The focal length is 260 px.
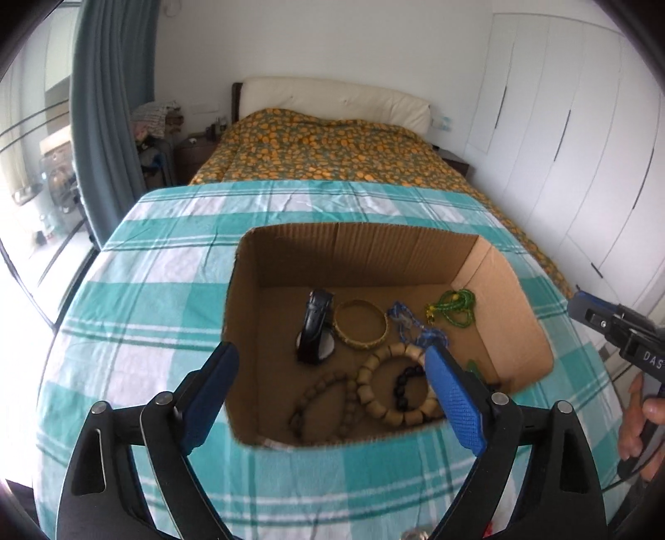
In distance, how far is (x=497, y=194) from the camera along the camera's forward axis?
1987 millimetres

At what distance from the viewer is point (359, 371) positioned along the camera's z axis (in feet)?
0.765

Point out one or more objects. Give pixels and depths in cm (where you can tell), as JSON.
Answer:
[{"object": "gold bangle", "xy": [360, 323]}, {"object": "brown bead string", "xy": [322, 401]}, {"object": "pale wooden bracelet", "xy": [387, 391]}, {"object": "cardboard box", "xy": [366, 254], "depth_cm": 28.8}, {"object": "teal checked tablecloth", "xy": [158, 299], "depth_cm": 27.4}, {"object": "blue bead strand", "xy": [410, 326]}]

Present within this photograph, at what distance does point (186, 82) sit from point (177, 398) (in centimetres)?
252.1

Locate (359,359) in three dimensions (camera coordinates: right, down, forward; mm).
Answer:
(30, 86, 252)

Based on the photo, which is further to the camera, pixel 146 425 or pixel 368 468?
pixel 368 468

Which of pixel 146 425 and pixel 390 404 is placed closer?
pixel 146 425

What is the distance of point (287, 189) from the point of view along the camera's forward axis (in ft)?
1.686

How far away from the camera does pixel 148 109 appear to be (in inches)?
53.81

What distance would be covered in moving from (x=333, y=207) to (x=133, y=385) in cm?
42.8

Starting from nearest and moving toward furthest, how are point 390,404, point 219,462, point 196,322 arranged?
1. point 219,462
2. point 390,404
3. point 196,322

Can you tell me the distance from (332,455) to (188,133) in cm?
253.7

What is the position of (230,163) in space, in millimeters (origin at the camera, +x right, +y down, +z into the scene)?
(-592, -664, 1346)

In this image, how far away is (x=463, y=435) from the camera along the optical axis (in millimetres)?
67

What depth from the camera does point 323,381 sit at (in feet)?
0.737

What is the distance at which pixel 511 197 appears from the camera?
181.9 cm

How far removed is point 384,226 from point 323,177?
1123mm

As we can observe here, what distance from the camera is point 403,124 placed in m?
1.939
